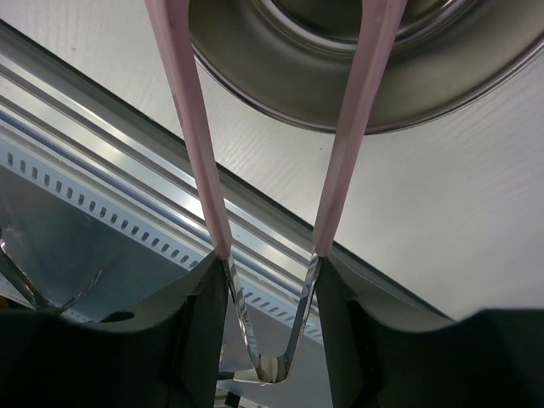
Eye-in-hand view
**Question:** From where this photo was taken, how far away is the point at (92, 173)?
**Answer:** 0.273 m

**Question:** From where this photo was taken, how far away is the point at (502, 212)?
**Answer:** 0.201 m

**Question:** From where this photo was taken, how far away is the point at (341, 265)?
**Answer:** 0.113 m

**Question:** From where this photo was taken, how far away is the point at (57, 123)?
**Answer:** 0.242 m

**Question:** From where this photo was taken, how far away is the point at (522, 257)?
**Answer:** 0.223 m

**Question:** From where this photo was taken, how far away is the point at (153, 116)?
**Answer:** 0.216 m

